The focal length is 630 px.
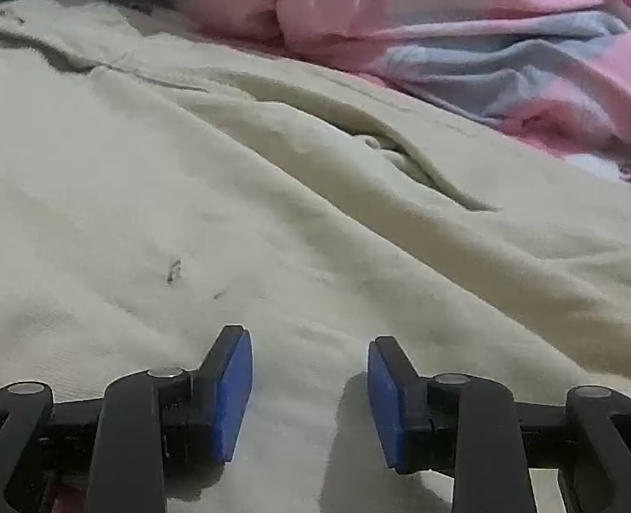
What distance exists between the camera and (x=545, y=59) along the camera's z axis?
0.543 metres

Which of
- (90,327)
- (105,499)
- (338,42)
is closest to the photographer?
(105,499)

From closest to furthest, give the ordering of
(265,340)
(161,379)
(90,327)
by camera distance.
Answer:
(161,379)
(90,327)
(265,340)

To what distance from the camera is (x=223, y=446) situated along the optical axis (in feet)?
0.354

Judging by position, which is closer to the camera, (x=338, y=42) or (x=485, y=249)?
(x=485, y=249)

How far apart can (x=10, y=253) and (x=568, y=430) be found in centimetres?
13.0

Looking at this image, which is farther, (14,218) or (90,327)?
(14,218)

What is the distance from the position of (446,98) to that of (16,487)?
1.747 ft

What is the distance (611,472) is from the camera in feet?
0.244

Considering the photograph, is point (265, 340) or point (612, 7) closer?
point (265, 340)

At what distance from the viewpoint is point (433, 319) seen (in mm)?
175

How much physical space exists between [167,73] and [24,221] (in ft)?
0.531

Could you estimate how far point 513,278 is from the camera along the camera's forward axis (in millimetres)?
199

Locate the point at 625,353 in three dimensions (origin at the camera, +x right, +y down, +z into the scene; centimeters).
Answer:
(9.6, 3.2, 18.1)

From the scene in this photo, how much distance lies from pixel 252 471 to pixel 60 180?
117mm

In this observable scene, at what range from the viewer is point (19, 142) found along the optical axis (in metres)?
0.201

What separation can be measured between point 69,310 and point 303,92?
7.29 inches

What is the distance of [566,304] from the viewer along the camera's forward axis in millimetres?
190

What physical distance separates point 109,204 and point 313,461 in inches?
4.15

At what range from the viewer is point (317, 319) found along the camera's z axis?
0.176 metres

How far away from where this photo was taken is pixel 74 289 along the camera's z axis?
0.479 feet

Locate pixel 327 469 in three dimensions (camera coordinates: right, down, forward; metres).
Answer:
(0.003, 0.044, 0.127)

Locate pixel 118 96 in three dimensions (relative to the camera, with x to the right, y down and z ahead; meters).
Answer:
(-0.090, -0.072, 0.275)
